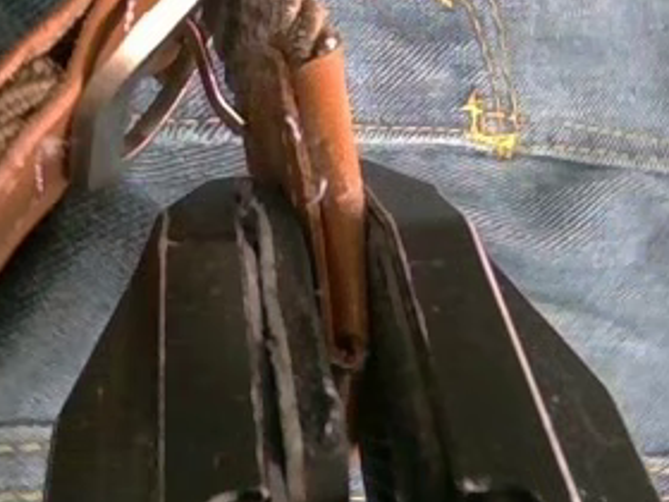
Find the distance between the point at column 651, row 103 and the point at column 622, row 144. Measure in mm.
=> Estimated: 20mm.
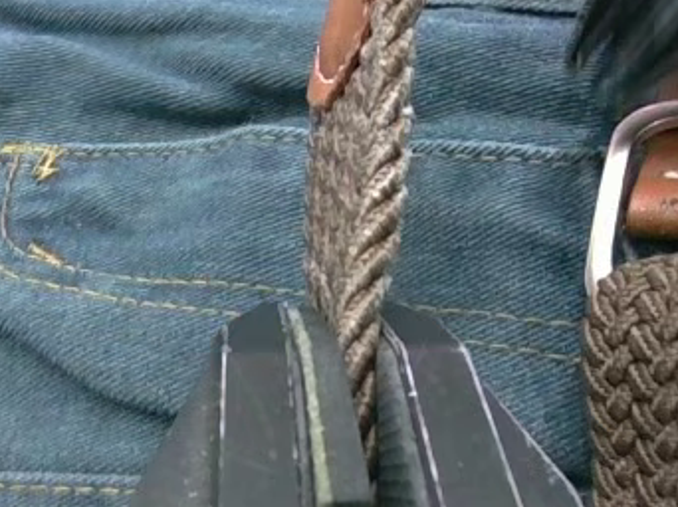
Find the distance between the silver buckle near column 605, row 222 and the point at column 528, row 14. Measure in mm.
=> Estimated: 65mm.
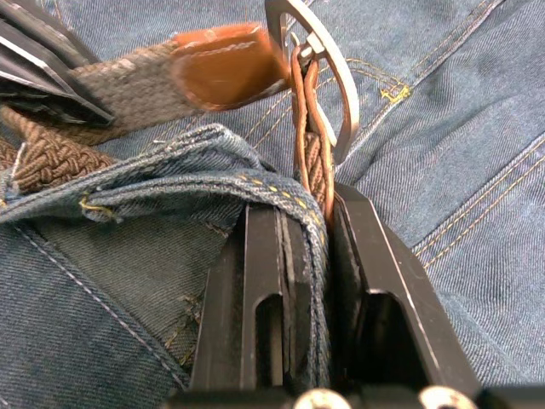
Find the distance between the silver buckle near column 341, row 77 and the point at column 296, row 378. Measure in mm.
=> Estimated: 71mm.
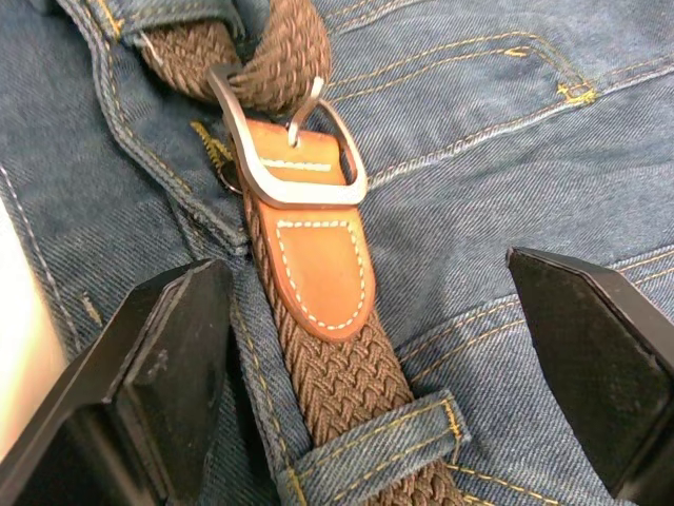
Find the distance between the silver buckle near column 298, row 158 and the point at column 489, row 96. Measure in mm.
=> Estimated: 86mm.
